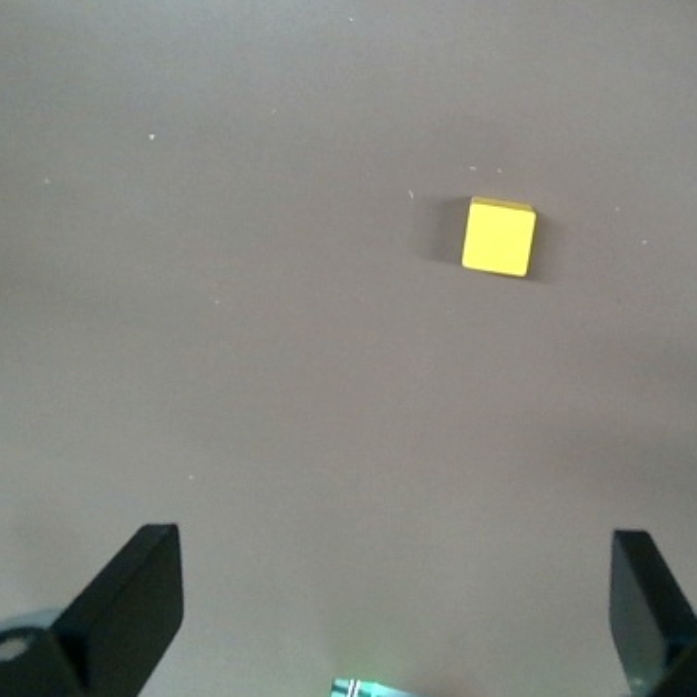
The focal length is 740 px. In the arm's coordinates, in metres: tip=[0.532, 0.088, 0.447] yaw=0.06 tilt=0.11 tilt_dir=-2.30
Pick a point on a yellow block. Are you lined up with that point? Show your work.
Yellow block: at (499, 232)
Where the gripper would land: (474, 256)
Gap right in the image ≈ 0.018 m
Gap up in the image ≈ 0.019 m
Image right, in the arm's axes = (cos(yaw), sin(yaw)) = (cos(0.06), sin(0.06)) = (0.998, 0.060)
Image up, in the arm's axes = (-sin(yaw), cos(yaw)) = (-0.060, 0.998)
Move = gap right × image right + gap up × image up = 0.018 × (0.998, 0.060) + 0.019 × (-0.060, 0.998) = (0.017, 0.020) m
New position = tip + move = (0.532, 0.088) + (0.017, 0.020) = (0.549, 0.108) m
Length of the move = √(0.017² + 0.020²) = 0.026 m
Lined up (within 0.02 m)? 0.026 ≥ 0.02, so no
